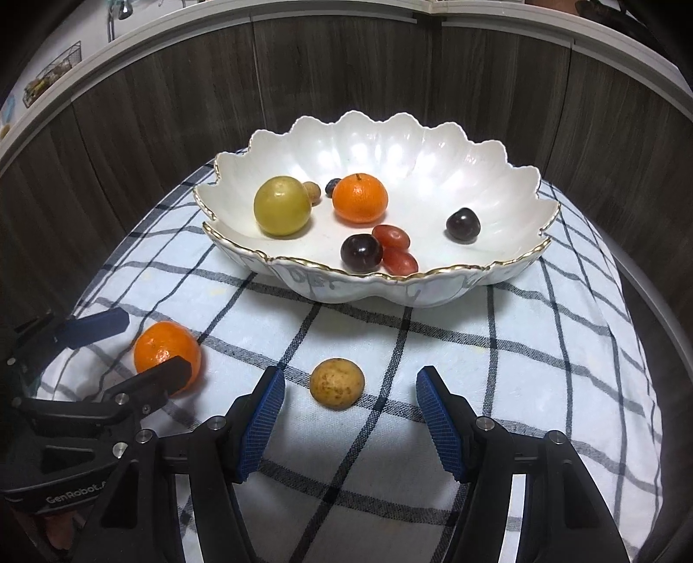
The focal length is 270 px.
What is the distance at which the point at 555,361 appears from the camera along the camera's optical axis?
136 mm

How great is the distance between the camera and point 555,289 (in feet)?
0.566

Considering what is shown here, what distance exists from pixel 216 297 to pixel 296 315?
0.067 metres

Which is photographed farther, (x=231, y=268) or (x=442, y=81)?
(x=442, y=81)

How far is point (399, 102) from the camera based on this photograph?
1.791 feet

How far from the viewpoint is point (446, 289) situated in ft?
0.375

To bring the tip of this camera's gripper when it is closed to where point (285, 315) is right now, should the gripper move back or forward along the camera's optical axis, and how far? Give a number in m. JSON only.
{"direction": "forward", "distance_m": 0.043}

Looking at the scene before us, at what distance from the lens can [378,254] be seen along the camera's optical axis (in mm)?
173

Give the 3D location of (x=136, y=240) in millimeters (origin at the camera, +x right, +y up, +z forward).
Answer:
(-251, 70, 235)

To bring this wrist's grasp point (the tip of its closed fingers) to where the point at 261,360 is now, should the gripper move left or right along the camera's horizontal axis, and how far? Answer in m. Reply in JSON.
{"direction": "left", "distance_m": 0.054}

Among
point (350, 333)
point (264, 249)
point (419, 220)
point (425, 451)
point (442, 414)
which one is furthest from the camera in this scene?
point (419, 220)

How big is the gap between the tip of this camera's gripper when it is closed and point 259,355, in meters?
0.061

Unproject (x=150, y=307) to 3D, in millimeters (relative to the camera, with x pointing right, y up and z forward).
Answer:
(-163, -7, 175)

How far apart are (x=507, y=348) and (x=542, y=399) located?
1.65 inches

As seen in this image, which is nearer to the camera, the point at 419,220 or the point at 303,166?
the point at 419,220

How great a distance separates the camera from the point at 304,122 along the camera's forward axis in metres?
0.258

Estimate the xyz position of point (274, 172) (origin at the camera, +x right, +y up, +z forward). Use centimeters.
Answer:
(-7.8, 13.1, 24.6)

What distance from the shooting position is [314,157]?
27.1 centimetres

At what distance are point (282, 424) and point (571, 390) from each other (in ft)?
0.584

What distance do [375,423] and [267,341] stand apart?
0.082 metres

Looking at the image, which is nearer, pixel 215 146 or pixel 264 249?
pixel 264 249

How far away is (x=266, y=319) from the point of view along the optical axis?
17.0cm

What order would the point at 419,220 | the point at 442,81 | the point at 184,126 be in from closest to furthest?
1. the point at 419,220
2. the point at 184,126
3. the point at 442,81

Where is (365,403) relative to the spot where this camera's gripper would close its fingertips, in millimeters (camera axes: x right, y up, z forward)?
(7, -19, 5)

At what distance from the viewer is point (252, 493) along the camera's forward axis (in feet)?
0.330

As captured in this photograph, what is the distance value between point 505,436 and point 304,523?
98 millimetres

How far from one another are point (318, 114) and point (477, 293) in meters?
0.546
